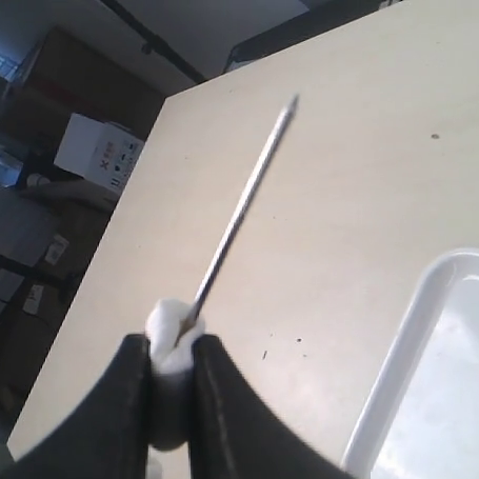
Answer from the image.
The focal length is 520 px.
For the white tray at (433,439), give the up-or-down offset from the gripper's boresight in the wrist image. Give it in centimetres. Roughly is fine. Answer in JSON. Positive means up.
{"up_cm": -17}
quick check: the white tray left or right of the tool tip
Answer in JSON.
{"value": "right"}
Measured only along the gripper's pointing direction, how far away from the fingertips is the white tray in centimetres? Roughly is fine. Answer in JSON.
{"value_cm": 16}
